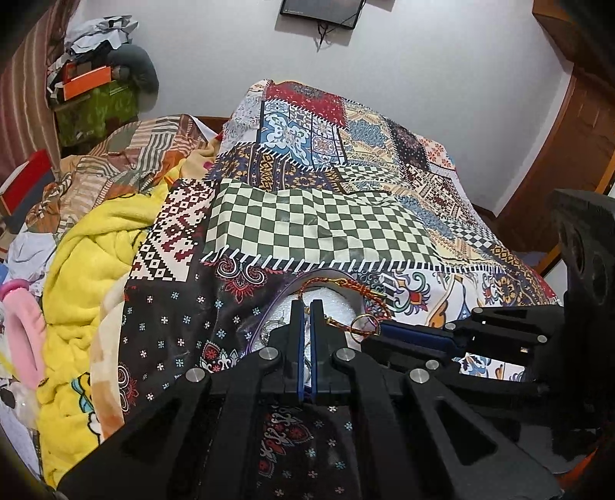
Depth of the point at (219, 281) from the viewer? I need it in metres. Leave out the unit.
0.17

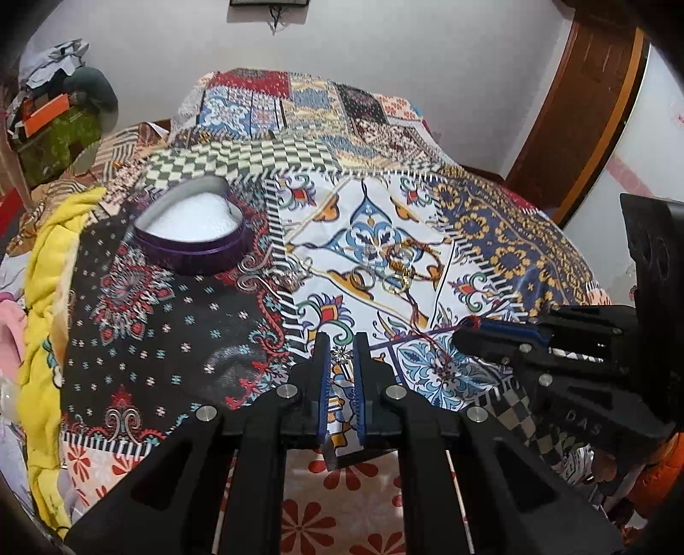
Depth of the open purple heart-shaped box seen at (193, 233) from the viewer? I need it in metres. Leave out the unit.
0.18

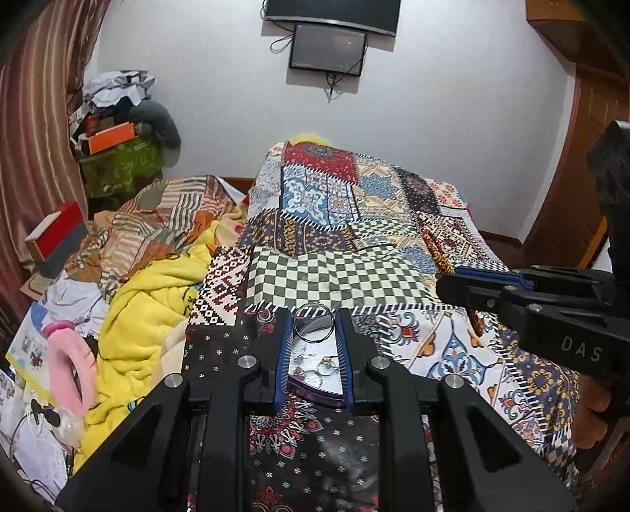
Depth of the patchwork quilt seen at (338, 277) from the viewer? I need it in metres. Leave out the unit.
0.35

